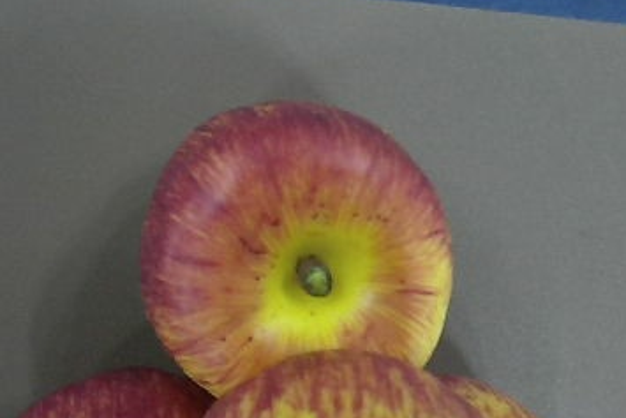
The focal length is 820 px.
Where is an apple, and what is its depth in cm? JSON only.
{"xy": [295, 237], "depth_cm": 16.6}
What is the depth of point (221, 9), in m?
0.222
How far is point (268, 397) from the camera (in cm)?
13.8
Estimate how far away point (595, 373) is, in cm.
23.5
